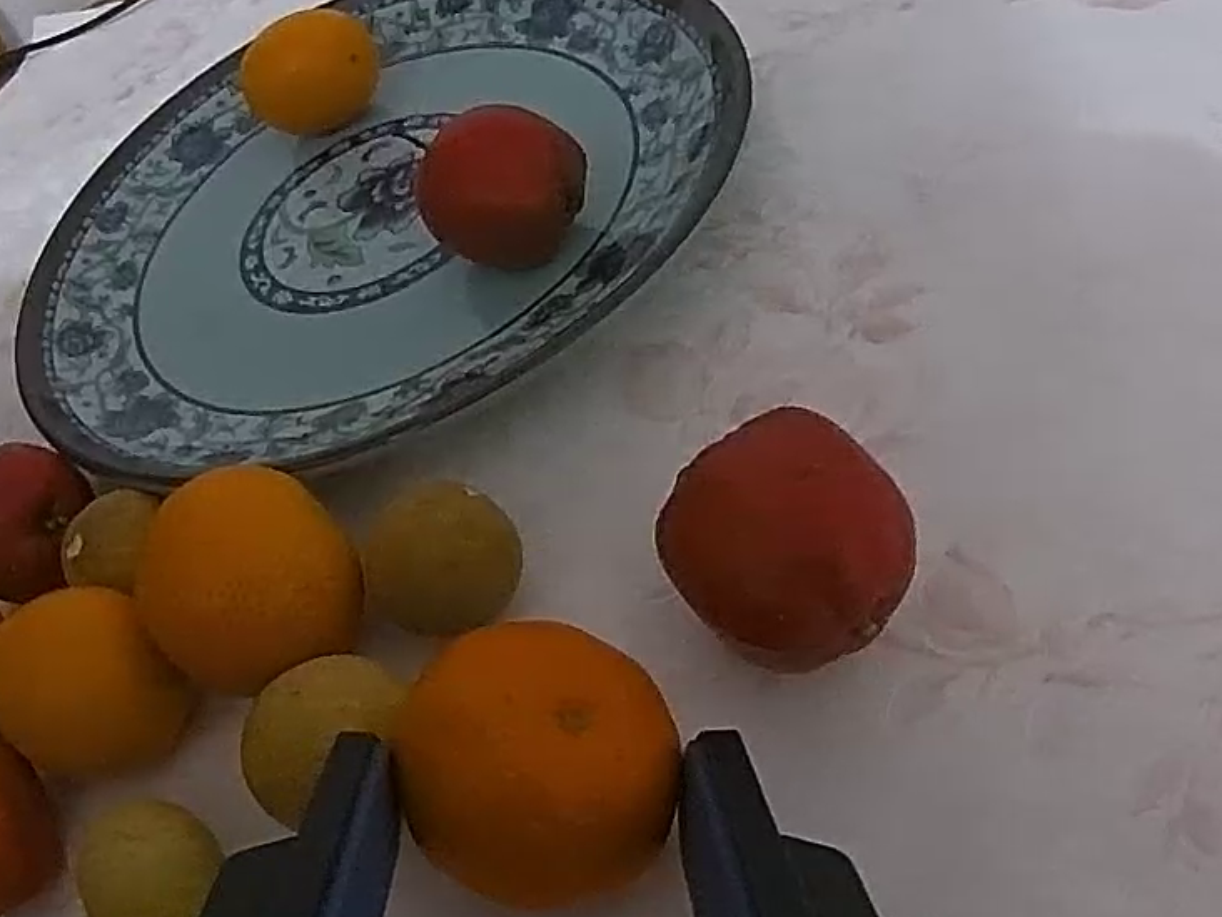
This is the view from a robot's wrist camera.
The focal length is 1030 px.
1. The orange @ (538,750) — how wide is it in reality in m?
0.033
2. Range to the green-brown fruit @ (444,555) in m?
0.146
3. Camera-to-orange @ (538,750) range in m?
0.111
